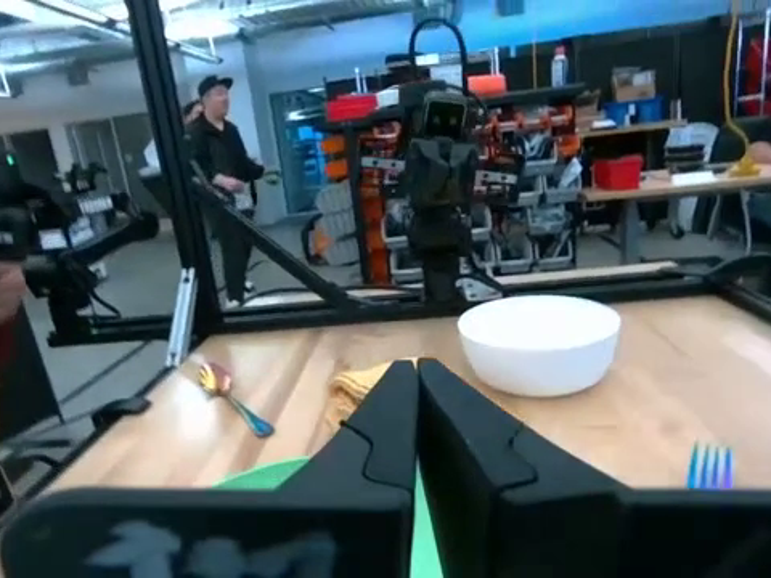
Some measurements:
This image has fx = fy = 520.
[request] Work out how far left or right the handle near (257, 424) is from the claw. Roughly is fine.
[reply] 115 millimeters left
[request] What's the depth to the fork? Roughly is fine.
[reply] 362 millimeters
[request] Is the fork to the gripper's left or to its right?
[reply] right
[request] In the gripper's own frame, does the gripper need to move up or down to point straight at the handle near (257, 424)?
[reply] down
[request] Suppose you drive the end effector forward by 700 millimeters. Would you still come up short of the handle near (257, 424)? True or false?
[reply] false
